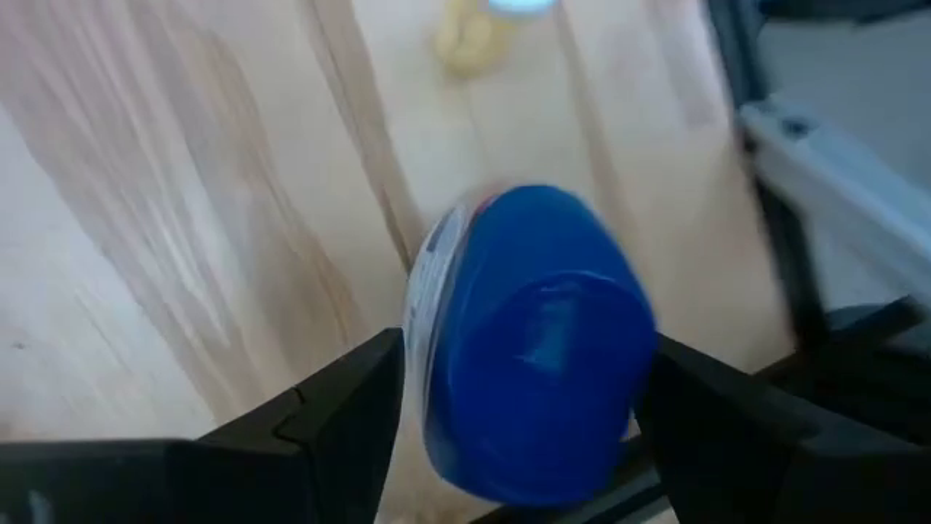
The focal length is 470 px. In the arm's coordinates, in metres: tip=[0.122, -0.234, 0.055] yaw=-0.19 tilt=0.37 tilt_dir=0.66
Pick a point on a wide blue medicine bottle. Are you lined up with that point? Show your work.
Wide blue medicine bottle: at (531, 342)
Going straight down, the gripper lands at: (513, 348)
Gap right in the image ≈ -0.007 m (measured parallel to the ground, though from here the point appears right of the landing spot)
Gap up in the image ≈ 0.008 m
Image right, in the arm's axes = (cos(yaw), sin(yaw)) = (cos(-0.19), sin(-0.19)) = (0.982, -0.189)
Image up, in the arm's axes = (-sin(yaw), cos(yaw)) = (0.189, 0.982)
Move = gap right × image right + gap up × image up = -0.007 × (0.982, -0.189) + 0.008 × (0.189, 0.982) = (-0.005, 0.009) m
Goal = tip + move = (0.122, -0.234) + (-0.005, 0.009) = (0.117, -0.225) m
Distance to move = √((-0.005)² + 0.009²) = 0.010 m
Lined up (within 0.02 m)? 0.010 < 0.02, so yes
